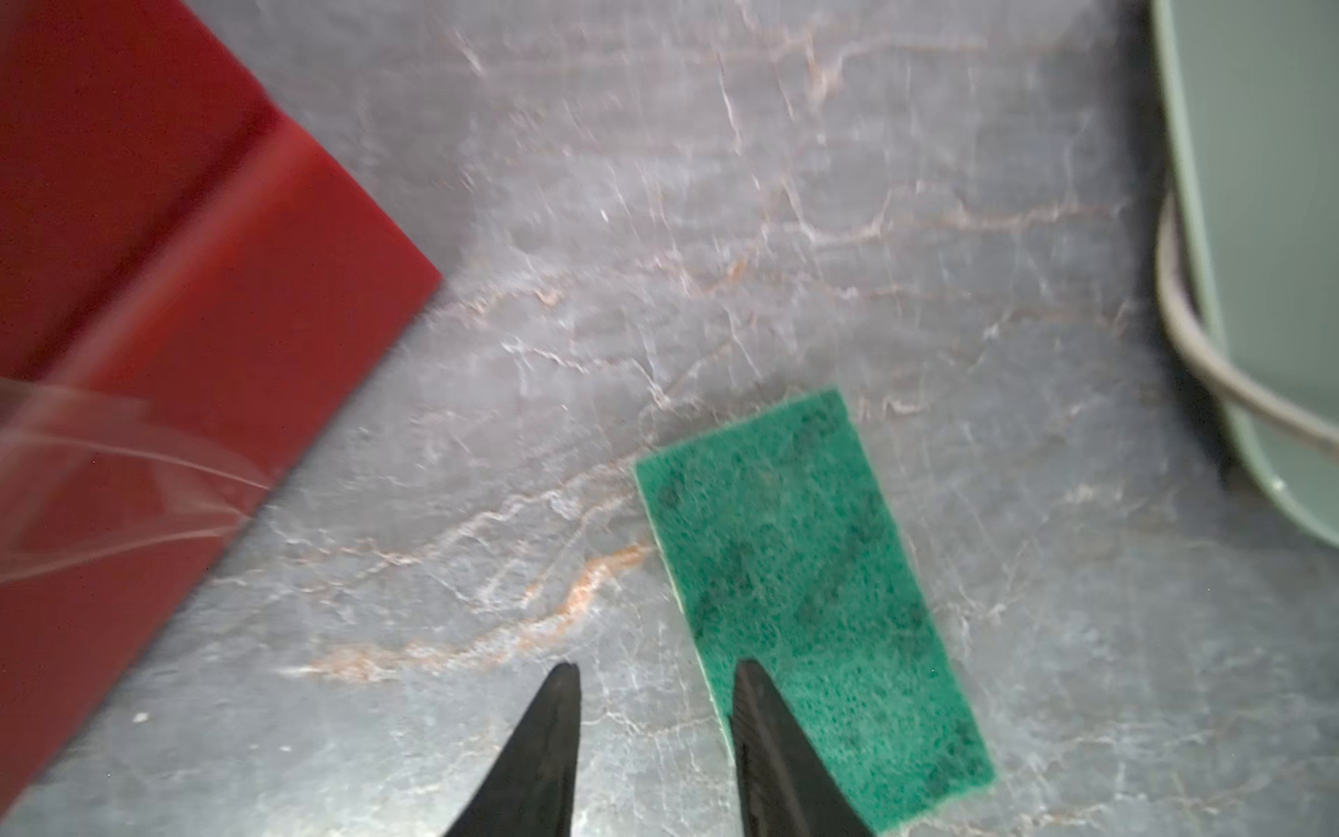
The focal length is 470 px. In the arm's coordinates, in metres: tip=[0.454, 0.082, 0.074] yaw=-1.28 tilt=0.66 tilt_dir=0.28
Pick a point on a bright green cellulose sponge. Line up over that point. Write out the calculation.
Bright green cellulose sponge: at (797, 591)
Spot straight below the gripper: (657, 618)
Error right in the picture ≈ 0.040 m
Error up in the picture ≈ 0.011 m
Picture right, in the arm's axes = (cos(yaw), sin(yaw)) = (cos(-1.28), sin(-1.28)) = (0.287, -0.958)
Picture up, in the arm's axes = (-sin(yaw), cos(yaw)) = (0.958, 0.287)
Move = error right · picture right + error up · picture up = 0.040 · (0.287, -0.958) + 0.011 · (0.958, 0.287) = (0.022, -0.035) m
New position = tip + move = (0.454, 0.082) + (0.022, -0.035) = (0.476, 0.047) m
Length of the move = √(0.022² + (-0.035)²) = 0.041 m
Lined up before the move (within 0.02 m)? 0.041 ≥ 0.02, so no
